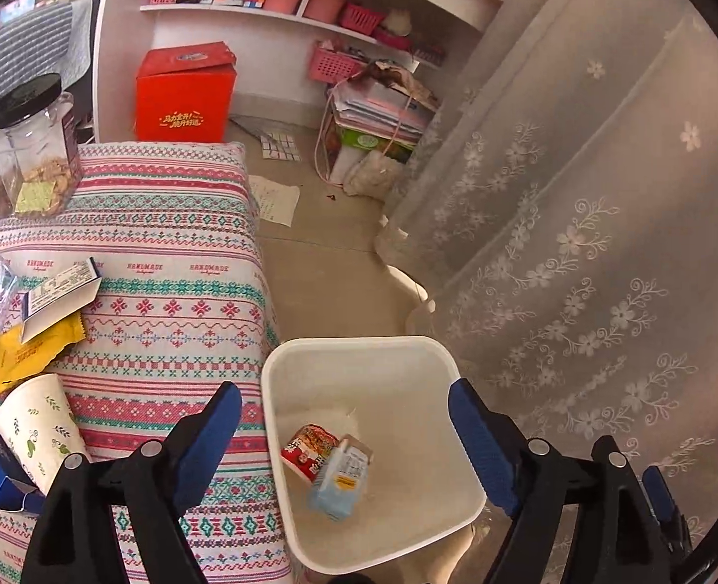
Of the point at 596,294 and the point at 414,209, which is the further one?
the point at 414,209

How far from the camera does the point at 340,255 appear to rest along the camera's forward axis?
74.8 cm

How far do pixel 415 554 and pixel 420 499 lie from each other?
0.239 m

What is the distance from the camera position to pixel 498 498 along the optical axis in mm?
65

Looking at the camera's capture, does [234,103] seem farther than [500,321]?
Yes

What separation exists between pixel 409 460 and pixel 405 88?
0.822 meters

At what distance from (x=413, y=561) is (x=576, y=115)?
2.795 feet

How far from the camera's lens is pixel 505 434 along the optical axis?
76mm

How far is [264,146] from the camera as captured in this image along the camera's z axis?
88.6 centimetres

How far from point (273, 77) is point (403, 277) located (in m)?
0.856

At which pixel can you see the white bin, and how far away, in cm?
[351,347], 30.7 cm

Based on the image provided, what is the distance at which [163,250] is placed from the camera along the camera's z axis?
0.897 feet

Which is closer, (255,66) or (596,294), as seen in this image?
(596,294)

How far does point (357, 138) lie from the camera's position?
760mm

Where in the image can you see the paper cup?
(41, 427)

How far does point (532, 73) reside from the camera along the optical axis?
1.187 feet

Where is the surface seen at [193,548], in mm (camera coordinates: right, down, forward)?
(-123, 192, 143)

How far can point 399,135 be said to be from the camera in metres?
0.743

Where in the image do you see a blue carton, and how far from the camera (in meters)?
[344, 479], 0.360 meters

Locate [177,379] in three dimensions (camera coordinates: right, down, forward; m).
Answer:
(-0.151, 0.072, 0.216)
